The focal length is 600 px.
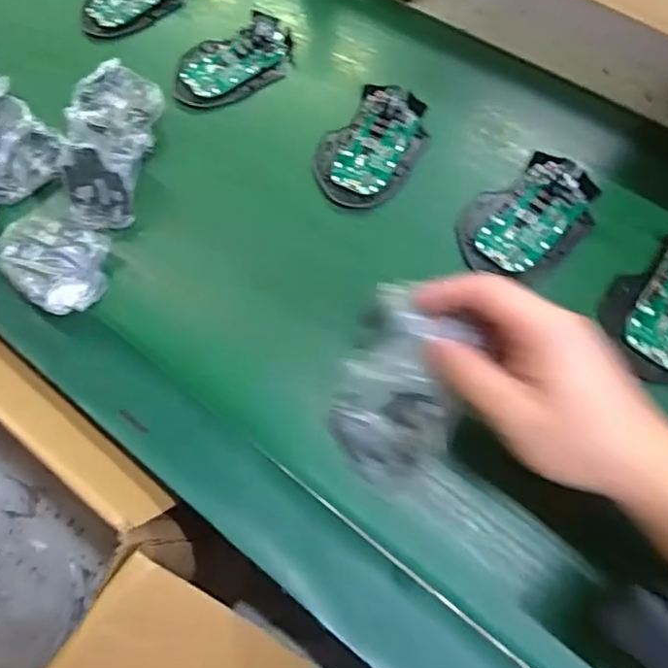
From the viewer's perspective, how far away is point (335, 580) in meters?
0.40

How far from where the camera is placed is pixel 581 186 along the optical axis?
0.47m

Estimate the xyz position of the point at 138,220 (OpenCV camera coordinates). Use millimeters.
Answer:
(-159, -93, 465)

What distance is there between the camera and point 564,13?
0.53 metres

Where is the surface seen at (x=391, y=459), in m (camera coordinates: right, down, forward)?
(0.033, 0.073, 0.393)

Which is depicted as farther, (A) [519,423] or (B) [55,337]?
(B) [55,337]

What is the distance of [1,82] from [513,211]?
0.43 m

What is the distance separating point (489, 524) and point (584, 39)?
1.359 feet

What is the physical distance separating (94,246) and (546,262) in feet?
1.09

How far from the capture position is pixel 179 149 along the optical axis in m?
0.49

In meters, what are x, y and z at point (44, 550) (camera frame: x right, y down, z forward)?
(-0.289, 0.209, 0.606)

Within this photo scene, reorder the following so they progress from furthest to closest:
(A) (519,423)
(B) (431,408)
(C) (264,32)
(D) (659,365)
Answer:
(C) (264,32)
(D) (659,365)
(B) (431,408)
(A) (519,423)

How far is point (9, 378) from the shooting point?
411mm

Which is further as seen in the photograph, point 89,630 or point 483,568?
point 483,568

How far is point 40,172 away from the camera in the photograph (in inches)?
17.93

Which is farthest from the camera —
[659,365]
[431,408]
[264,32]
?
[264,32]

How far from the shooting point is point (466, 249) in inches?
17.86

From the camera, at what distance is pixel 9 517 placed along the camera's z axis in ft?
2.03

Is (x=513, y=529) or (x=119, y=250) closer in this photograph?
(x=513, y=529)

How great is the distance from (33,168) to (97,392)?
0.20 m

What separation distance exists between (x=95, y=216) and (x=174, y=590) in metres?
0.27

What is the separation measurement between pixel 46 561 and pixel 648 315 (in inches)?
22.54

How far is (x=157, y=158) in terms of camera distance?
0.48m
